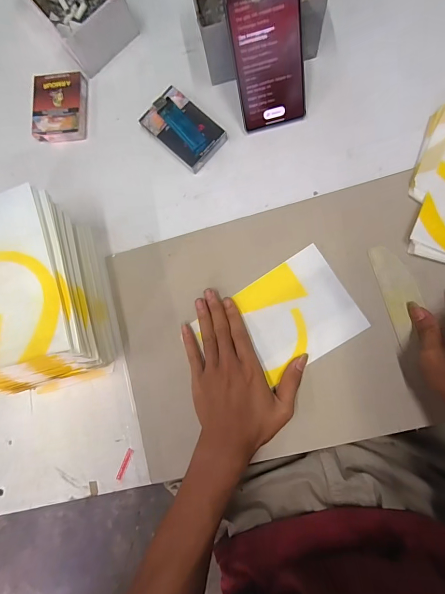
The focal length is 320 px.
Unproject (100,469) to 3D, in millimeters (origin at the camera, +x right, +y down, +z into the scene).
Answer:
(-154, 218, 411)

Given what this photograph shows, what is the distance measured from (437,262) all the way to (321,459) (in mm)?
287

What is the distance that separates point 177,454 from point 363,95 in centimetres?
50.0

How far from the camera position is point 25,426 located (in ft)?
1.410

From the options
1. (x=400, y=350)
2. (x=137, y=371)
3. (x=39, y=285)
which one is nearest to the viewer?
(x=39, y=285)

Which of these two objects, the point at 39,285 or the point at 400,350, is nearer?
the point at 39,285

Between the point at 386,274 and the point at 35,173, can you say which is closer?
the point at 386,274

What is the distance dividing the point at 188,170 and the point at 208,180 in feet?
0.094

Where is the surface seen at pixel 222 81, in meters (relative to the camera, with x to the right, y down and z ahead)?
(0.000, -0.279, 0.421)

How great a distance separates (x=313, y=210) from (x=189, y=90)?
0.764ft

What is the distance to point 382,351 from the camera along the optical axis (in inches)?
14.76

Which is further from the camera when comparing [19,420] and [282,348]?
[19,420]

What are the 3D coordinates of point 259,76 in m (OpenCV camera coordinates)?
(0.042, -0.251, 0.369)

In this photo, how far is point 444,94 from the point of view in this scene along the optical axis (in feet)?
1.275

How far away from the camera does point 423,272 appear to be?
368mm

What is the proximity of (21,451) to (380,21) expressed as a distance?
729 mm

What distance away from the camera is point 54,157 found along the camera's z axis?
0.449 m

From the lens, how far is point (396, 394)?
0.368 m

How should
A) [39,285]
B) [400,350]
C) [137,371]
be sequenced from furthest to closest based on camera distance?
[137,371], [400,350], [39,285]

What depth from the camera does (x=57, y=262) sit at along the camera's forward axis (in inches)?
13.24

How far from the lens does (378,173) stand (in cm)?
39.4

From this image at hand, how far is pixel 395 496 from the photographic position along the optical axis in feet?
1.386

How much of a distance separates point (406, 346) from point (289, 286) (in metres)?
0.149
